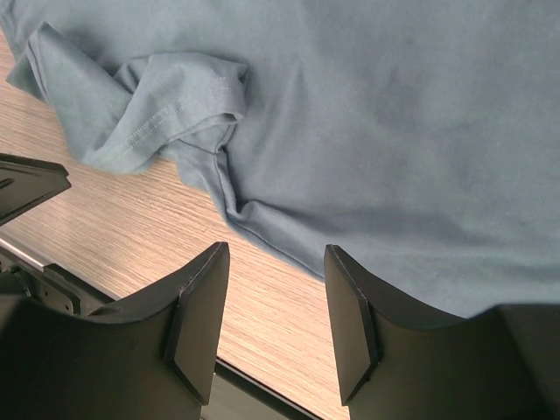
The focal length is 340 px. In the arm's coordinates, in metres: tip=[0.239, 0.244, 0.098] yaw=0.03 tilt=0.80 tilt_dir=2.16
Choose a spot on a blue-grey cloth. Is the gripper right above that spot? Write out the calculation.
Blue-grey cloth: pixel (386, 130)
Where the gripper would land: (338, 213)
Offset right in the picture ≈ 0.027 m
Offset up in the picture ≈ 0.051 m
Picture right, in the arm's axes = (cos(yaw), sin(yaw)) = (cos(0.03), sin(0.03)) = (1.000, 0.030)
Picture up, in the arm's axes = (-sin(yaw), cos(yaw)) = (-0.030, 1.000)
Move = offset right × picture right + offset up × picture up = 0.027 × (1.000, 0.030) + 0.051 × (-0.030, 1.000) = (0.025, 0.052) m
New position = tip + move = (0.239, 0.244) + (0.025, 0.052) = (0.264, 0.296) m
Length of the move = √(0.025² + 0.052²) = 0.058 m
Lined up (within 0.02 m)? 0.058 ≥ 0.02, so no
